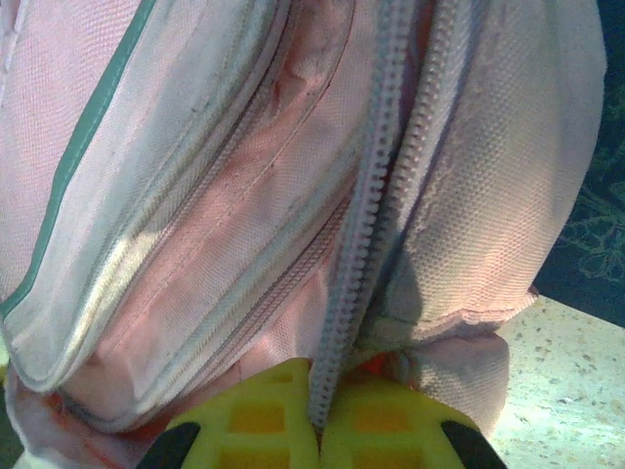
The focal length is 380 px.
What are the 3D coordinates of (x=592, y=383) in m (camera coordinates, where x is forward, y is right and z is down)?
(0.139, 0.102, 0.053)

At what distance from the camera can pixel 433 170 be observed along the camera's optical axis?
6.4 cm

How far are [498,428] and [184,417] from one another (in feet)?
0.473

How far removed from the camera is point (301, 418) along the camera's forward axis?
0.065 m

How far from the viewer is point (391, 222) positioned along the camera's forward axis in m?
0.064

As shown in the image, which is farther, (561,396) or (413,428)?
(561,396)

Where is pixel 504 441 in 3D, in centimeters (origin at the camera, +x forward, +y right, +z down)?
(15.8, 7.9, 8.5)

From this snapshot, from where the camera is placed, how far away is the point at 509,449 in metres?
0.158

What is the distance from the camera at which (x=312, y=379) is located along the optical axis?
68 millimetres

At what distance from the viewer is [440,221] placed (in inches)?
2.68

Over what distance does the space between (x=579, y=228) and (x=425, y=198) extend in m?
0.091

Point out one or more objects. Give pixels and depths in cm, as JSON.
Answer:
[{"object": "zipper track", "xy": [366, 225], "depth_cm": 6.2}]

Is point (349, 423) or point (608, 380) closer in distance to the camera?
point (349, 423)

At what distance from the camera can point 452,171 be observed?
6.5 cm

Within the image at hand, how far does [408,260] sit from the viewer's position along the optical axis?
0.069 metres

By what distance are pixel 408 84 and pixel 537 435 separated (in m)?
0.157

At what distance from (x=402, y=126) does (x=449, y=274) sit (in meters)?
0.030

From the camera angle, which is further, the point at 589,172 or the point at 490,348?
the point at 589,172
